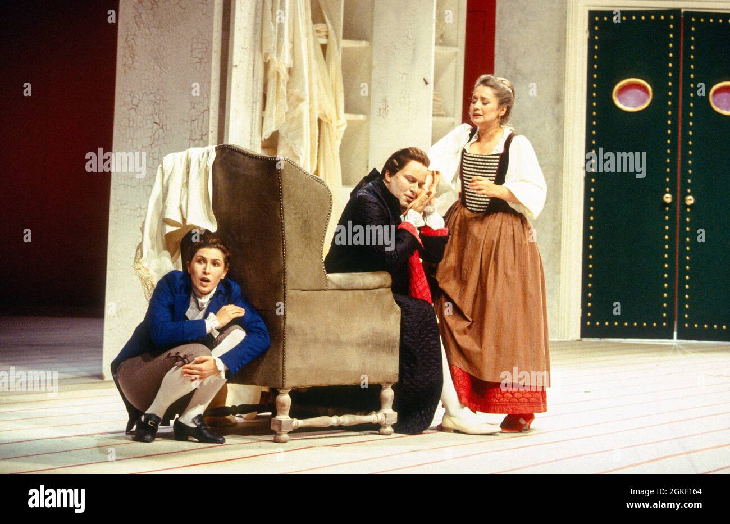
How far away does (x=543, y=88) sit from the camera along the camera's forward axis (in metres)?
15.5

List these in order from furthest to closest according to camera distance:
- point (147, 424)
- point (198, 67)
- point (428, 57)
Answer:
point (428, 57) > point (198, 67) > point (147, 424)

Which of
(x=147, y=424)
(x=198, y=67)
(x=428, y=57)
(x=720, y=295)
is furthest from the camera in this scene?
(x=720, y=295)

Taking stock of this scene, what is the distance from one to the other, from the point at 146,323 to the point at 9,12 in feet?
41.4

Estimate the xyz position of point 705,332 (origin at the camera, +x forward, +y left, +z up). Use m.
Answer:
(15.37, -2.92, -0.61)

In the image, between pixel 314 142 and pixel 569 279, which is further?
pixel 569 279

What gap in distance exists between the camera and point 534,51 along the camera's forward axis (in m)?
15.6

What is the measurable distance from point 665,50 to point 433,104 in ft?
13.4

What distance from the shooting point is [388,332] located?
664 centimetres

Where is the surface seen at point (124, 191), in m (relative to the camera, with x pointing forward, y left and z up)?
(9.34, 1.25, 0.37)

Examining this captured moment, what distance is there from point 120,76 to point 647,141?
23.1 ft

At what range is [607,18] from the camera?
50.8 feet

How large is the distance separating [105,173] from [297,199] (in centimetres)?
1275

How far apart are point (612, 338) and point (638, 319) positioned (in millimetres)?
308

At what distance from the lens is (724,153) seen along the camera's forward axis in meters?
15.3

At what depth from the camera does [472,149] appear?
7336 millimetres

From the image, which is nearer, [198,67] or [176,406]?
[176,406]

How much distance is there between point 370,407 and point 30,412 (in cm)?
134

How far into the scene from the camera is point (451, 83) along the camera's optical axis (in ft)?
39.7

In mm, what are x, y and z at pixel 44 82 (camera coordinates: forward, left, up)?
(18266, 3274, 1833)

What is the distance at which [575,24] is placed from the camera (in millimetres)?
15422

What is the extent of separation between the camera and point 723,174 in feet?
50.2

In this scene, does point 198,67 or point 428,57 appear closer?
point 198,67
